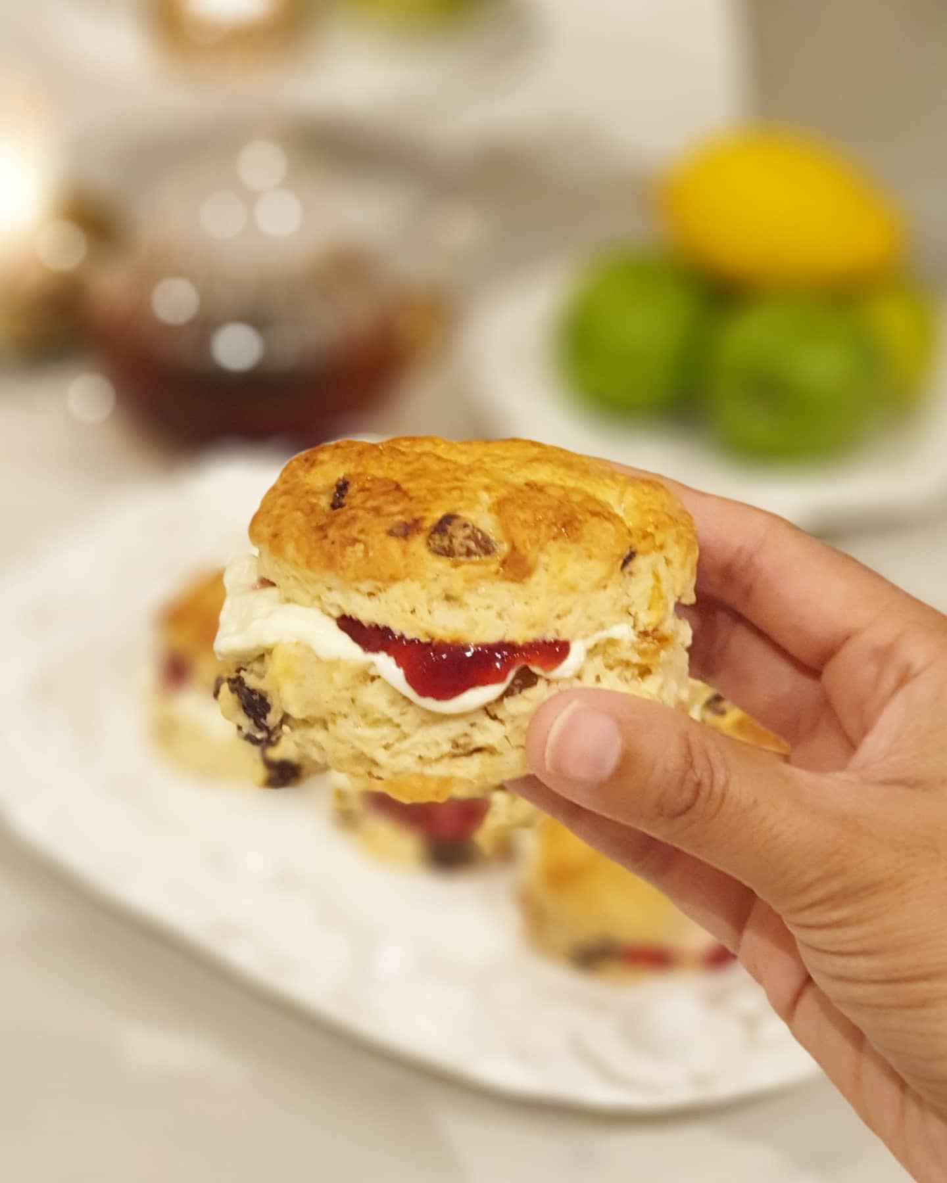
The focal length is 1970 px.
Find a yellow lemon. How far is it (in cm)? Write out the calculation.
Position in the image: (779, 212)
Edge pixels: (661, 188), (905, 240)
Size in pixels = √((905 - 661)² + (240 - 188)²) = 249 px
True size ≈ 8.8 cm
Depth = focal length × true size / size in pixels = 1970 × 8.8 / 249 = 69.6 cm
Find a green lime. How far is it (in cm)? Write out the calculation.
Position in the image: (792, 378)
Edge pixels: (705, 397), (877, 357)
Size in pixels = √((877 - 705)² + (397 - 357)²) = 177 px
True size ≈ 6.0 cm
Depth = focal length × true size / size in pixels = 1970 × 6.0 / 177 = 66.8 cm
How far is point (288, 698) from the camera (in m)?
0.429
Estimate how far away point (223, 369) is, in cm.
68.5
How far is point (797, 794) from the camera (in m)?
0.410
